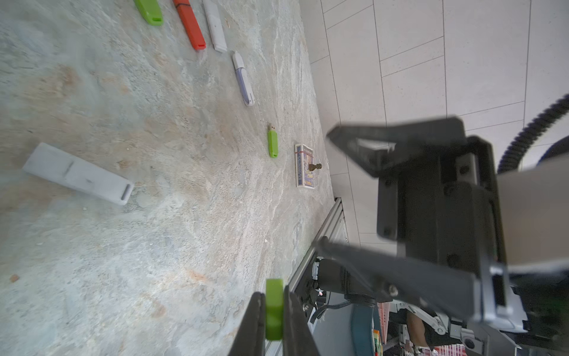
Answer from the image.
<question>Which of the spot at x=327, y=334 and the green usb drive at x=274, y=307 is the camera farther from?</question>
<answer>The spot at x=327, y=334 lies farther out.</answer>
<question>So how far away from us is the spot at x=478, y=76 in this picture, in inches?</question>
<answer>18.3 in.</answer>
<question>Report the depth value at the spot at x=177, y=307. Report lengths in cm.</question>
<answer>About 18.6 cm.</answer>
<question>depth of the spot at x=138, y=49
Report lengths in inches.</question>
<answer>6.7 in from the camera.</answer>
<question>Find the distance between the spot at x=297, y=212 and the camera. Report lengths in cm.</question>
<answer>Approximately 41.2 cm.</answer>
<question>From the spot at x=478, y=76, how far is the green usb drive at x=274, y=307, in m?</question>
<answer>About 0.675 m apart.</answer>
